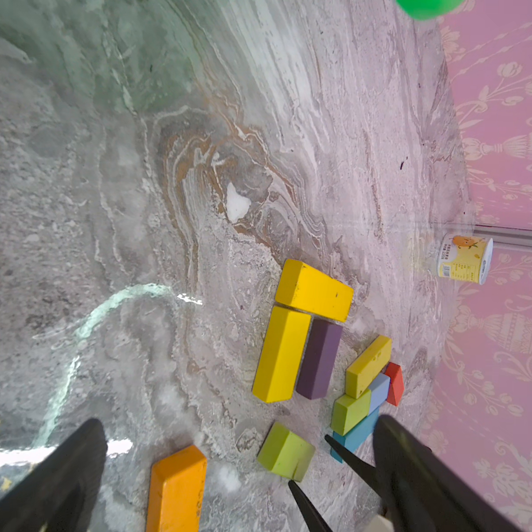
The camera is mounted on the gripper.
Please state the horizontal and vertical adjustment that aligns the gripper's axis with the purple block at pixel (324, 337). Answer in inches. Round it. right 3in; down 3in
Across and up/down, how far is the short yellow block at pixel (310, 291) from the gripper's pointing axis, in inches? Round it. right 2in; down 1in
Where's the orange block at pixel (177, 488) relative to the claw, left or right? left
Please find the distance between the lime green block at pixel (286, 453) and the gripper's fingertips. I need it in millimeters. 163mm
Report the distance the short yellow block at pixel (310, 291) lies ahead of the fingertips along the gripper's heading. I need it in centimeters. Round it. 12cm
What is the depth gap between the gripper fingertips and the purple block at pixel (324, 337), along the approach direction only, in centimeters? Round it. 13cm
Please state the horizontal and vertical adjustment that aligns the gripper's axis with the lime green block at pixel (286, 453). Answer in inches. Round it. right 1in; down 5in
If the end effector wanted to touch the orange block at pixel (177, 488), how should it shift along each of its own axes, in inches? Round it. left 1in; down 3in; forward 1in
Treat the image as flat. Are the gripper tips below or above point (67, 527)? above
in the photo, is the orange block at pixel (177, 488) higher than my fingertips no
